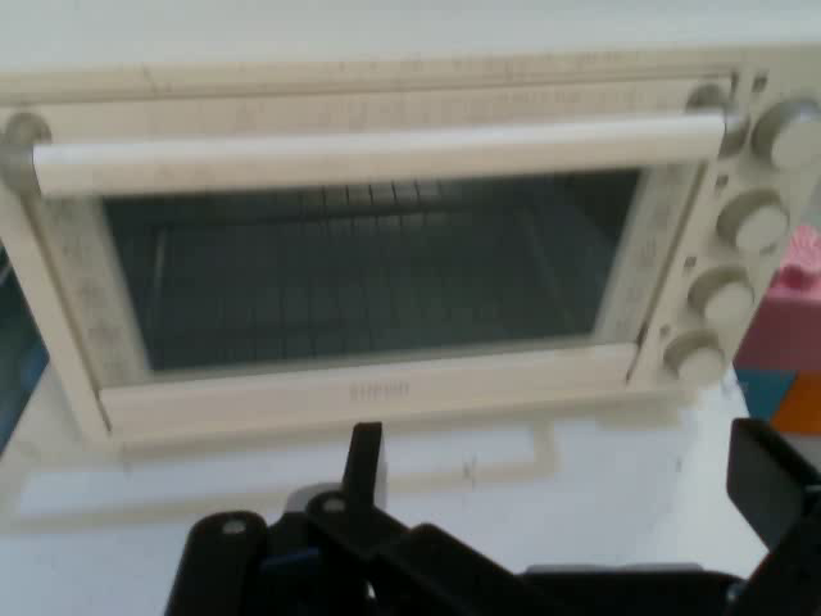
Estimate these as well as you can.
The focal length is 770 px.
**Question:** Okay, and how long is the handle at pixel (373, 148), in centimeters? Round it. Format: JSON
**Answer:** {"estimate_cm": 33}

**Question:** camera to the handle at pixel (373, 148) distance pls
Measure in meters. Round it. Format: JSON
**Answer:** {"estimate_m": 0.38}

